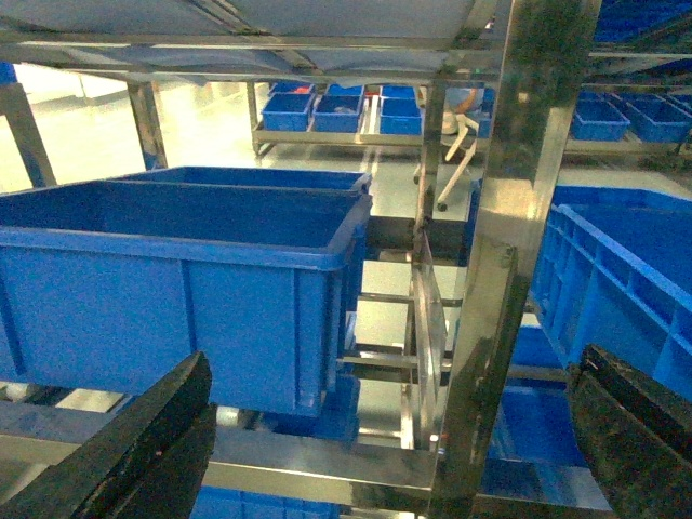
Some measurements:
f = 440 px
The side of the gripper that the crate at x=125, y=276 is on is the left.
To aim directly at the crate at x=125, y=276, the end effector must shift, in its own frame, down.
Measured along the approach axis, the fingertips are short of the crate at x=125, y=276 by 0.265 m.
